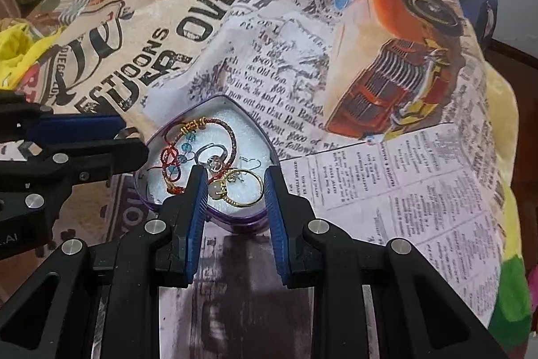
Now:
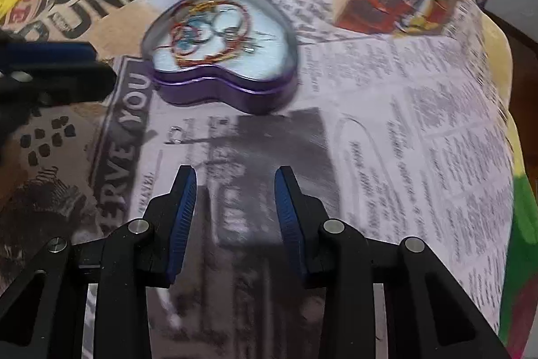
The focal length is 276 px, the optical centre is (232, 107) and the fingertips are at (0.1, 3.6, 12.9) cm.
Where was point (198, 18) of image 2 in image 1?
[188, 139]
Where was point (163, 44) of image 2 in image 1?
[155, 164]
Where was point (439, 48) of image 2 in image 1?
[434, 142]
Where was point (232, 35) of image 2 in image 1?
[218, 164]
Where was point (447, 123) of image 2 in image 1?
[432, 228]
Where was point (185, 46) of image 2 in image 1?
[174, 170]
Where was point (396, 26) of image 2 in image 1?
[391, 119]
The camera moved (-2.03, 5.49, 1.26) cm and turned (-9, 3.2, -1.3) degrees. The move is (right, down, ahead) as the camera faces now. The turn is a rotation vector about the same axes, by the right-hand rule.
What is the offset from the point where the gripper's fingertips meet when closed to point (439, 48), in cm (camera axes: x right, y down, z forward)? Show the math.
In image 1: (434, 142)
Lens distortion: too large to triangulate
Depth ~ 19.1 cm
Right of the camera ~ 18.6 cm
Down from the camera ~ -5.3 cm
Offset = (right, down, depth) - fingertips = (18.6, -5.3, 19.1) - (0.1, 3.6, 12.9) = (18.5, -8.9, 6.2) cm
Between the fingers? no
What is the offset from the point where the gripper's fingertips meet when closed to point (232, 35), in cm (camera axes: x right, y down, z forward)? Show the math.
In image 1: (218, 164)
Lens distortion: small
Without the rotation = (218, 164) rotated by (9, -3.2, 1.3) degrees = (202, 120)
Parallax in y = 120 - 35 = 85 px
Pixels from centre = 120 - 107 = 13 px
Depth = (focal length * move down - pixels from centre * move ahead) / parallax = (276 * 5.49 - 13 * 1.26) / 85 = (1515.24 - 16.38) / 85 = 1498.86 / 85 = 17.6 cm
Right of the camera = (x - centre x) * depth / focal length = (232 - 232) * 17.6 / 276 = 0.0 cm
Down from the camera = (y - centre y) * depth / focal length = (35 - 107) * 17.6 / 276 = -4.6 cm
Offset = (right, down, depth) - fingertips = (0.0, -4.6, 17.6) - (0.1, 3.6, 12.9) = (-0.1, -8.2, 4.7) cm
Between the fingers? no
